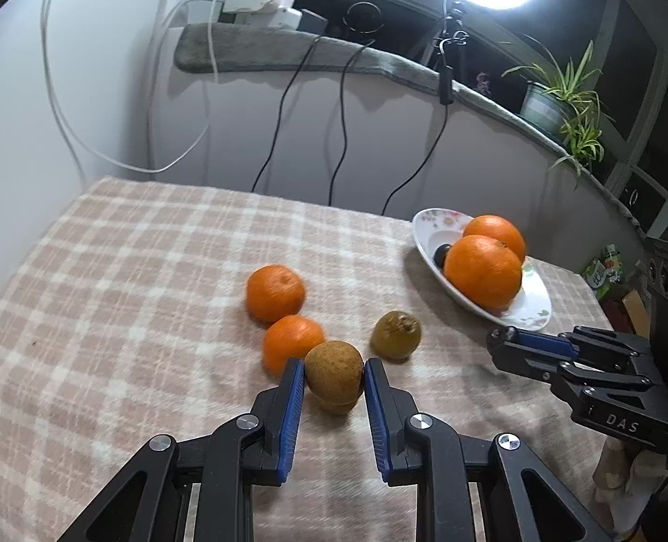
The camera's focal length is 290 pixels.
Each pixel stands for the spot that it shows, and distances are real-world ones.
point (86, 282)–point (541, 202) distance:
782 millimetres.
point (239, 313) range from camera:
187 millimetres.
camera-to-point (342, 239) distance:
283 millimetres.
closest between point (123, 108) and point (361, 415):
Point (361, 415).
nearest to cam (point (541, 202)|point (134, 307)):
Point (134, 307).
